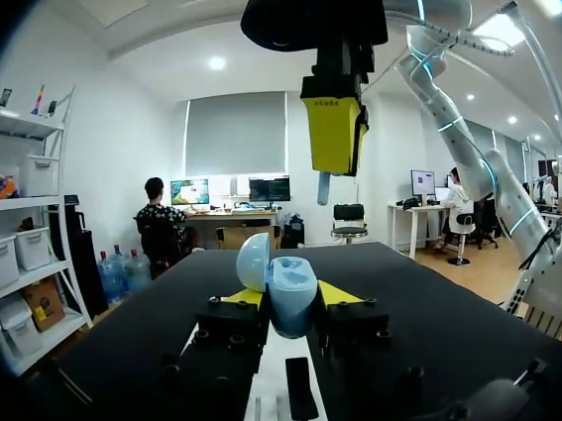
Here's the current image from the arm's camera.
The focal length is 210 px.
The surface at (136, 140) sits 2.07 meters from the camera.
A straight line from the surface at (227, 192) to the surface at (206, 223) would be 0.53 meters long.
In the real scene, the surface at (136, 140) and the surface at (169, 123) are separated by 0.89 meters, point to point.
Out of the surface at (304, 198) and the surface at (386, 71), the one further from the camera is the surface at (304, 198).
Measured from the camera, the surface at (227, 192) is 2.89 meters away.
